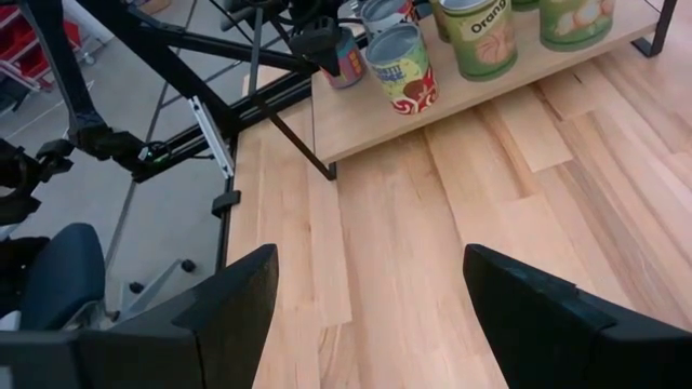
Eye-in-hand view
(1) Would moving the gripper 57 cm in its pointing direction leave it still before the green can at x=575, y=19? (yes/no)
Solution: no
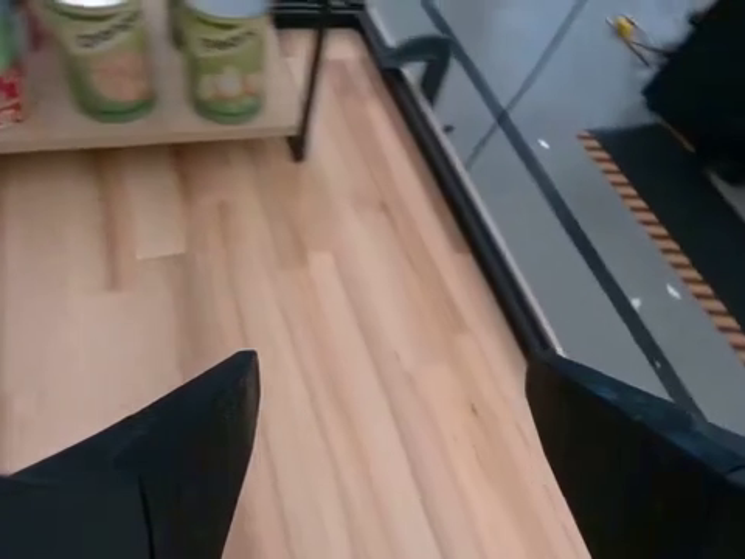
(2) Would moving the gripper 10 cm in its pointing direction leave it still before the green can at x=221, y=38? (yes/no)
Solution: yes
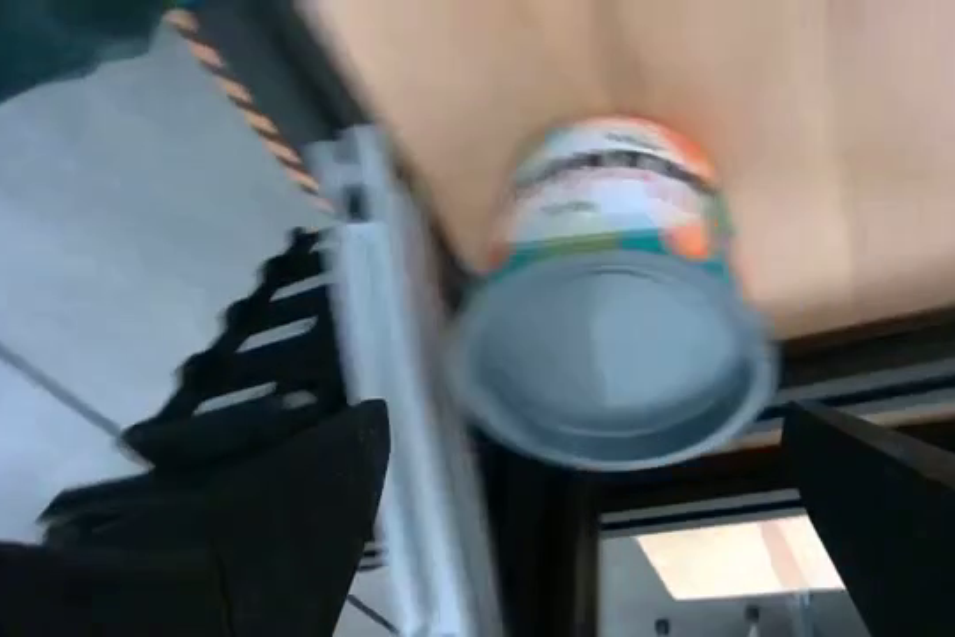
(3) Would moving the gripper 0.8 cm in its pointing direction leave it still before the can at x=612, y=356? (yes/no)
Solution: yes
